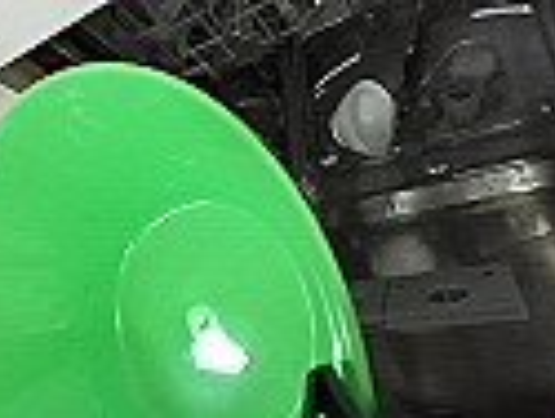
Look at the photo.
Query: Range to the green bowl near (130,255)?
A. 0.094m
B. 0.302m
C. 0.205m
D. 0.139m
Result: C.
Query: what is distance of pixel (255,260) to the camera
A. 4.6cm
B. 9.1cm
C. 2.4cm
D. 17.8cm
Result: D.
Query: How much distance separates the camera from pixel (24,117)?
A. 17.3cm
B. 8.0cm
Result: A.
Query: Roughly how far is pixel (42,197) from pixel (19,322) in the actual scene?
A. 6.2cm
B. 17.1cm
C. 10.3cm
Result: A.
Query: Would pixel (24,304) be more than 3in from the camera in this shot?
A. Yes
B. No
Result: A.
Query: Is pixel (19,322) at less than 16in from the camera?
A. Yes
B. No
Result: A.
